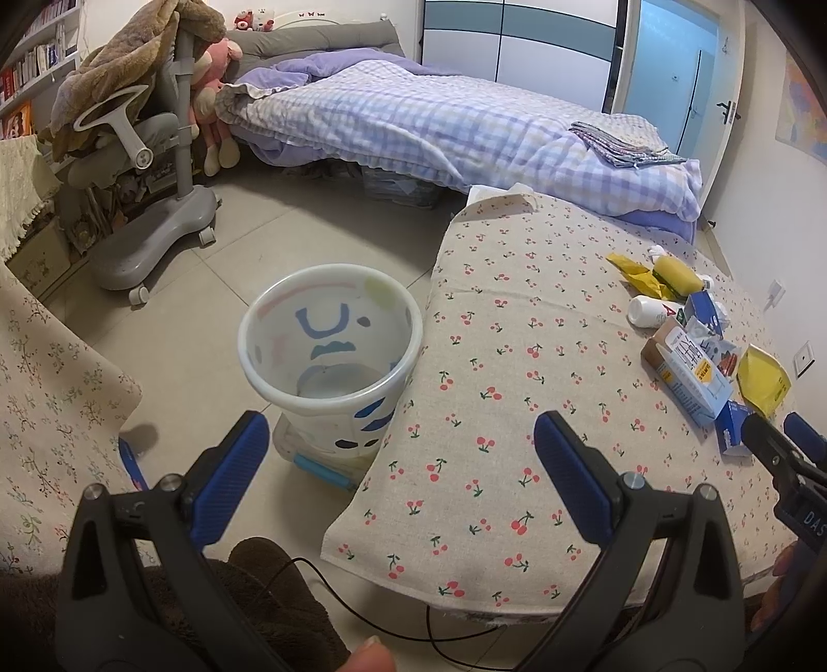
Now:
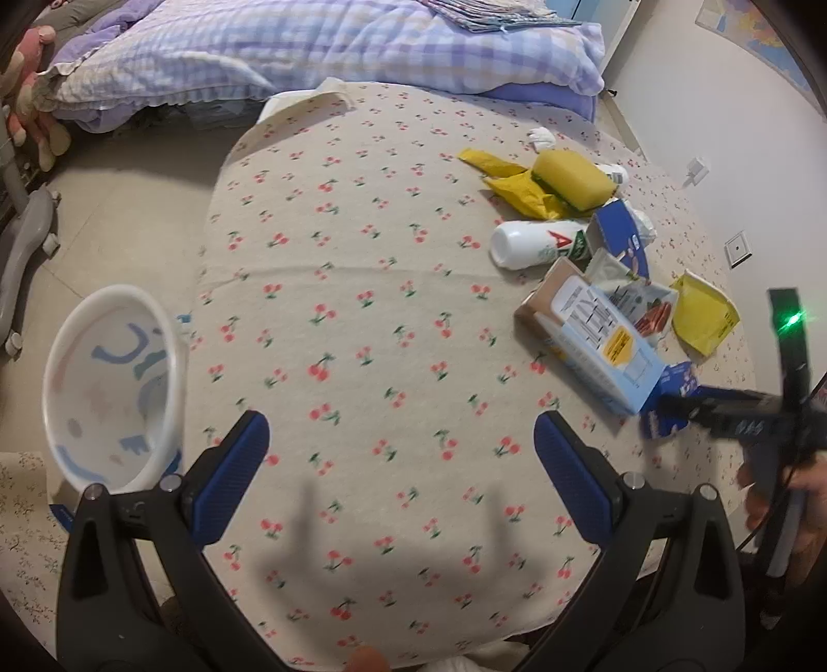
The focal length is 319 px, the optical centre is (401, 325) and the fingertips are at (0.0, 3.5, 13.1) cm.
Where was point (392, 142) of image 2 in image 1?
[565, 239]
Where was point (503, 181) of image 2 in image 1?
[634, 276]
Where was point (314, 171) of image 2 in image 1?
[519, 244]
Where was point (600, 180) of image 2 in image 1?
[694, 277]
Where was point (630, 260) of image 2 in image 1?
[711, 330]
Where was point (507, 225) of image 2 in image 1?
[640, 297]
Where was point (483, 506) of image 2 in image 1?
[624, 459]
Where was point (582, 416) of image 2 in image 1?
[681, 423]
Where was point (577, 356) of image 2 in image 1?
[679, 373]
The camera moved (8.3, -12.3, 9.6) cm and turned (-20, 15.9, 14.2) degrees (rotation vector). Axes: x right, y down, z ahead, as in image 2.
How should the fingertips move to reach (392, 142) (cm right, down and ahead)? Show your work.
In image 1: (565, 239)
Lens distortion: noticeable, but triangulation still works here
Without the rotation = (565, 239) rotated by (20, -15.9, -14.2) degrees = (443, 85)
Disparity in y = 85 - 142 = -57 px
Pixels from centre = 85 - 325 = -240 px
Depth = (focal length * move down - pixels from centre * move ahead) / disparity = (319 * (-12.3) - (-240) * 9.6) / (-57) = (-3923.7 - (-2304)) / (-57) = -1619.7 / (-57) = 28.4 cm
Right of the camera ≈ -0.9 cm
Down from the camera ≈ -18.5 cm
From the fingertips = (right, down, depth) - fingertips = (-0.9, -18.5, 28.4) - (0.0, 3.5, 13.1) = (-0.9, -22.0, 15.3) cm
Between the fingers? no
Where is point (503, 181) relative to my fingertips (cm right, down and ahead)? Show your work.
In image 1: (634, 276)
Lens distortion: too large to triangulate
Depth ≈ 25.7 cm
Right of the camera ≈ 9.2 cm
Down from the camera ≈ -13.0 cm
From the fingertips = (right, down, depth) - fingertips = (9.2, -13.0, 25.7) - (0.0, 3.5, 13.1) = (9.2, -16.5, 12.6) cm
Between the fingers? no
